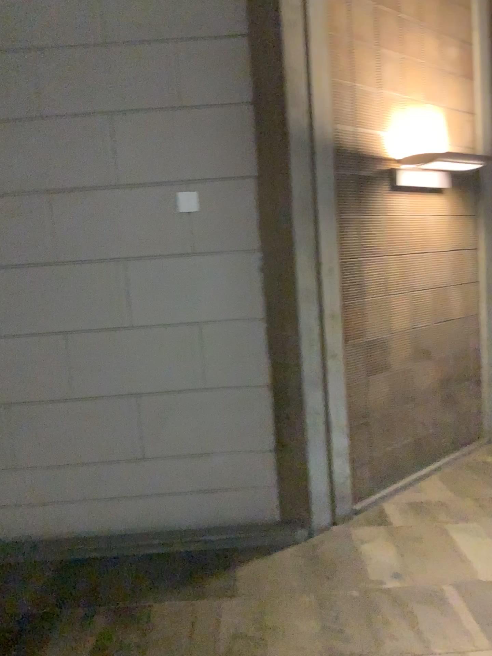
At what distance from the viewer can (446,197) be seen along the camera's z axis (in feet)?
13.2

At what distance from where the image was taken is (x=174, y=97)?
9.98 ft

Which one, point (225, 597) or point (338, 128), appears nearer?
point (225, 597)

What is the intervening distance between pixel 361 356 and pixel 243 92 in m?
1.71

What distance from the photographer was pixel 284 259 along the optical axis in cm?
301

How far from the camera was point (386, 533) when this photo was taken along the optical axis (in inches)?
121

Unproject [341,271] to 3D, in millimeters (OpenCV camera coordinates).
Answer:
(574, -294, 3264)

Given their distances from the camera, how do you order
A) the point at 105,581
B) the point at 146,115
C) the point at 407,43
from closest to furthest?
1. the point at 105,581
2. the point at 146,115
3. the point at 407,43

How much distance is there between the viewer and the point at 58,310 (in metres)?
3.16

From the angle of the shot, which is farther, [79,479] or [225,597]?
[79,479]

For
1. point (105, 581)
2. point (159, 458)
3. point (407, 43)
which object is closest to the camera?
point (105, 581)

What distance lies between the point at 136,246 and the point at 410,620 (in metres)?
2.31

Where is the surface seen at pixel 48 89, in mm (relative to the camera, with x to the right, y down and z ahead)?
(-1092, -1286, 3033)

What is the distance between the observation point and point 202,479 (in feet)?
10.7

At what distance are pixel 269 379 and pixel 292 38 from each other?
1884 millimetres

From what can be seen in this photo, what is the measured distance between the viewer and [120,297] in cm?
316

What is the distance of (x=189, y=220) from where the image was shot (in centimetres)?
311

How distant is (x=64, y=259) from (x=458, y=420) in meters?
3.17

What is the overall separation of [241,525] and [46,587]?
1.09m

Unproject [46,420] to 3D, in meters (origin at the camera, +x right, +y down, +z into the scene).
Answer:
(-1.18, 0.59, 3.24)

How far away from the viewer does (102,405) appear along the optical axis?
322 cm

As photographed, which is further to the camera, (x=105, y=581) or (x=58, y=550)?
(x=58, y=550)

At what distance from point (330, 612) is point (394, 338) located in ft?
5.94
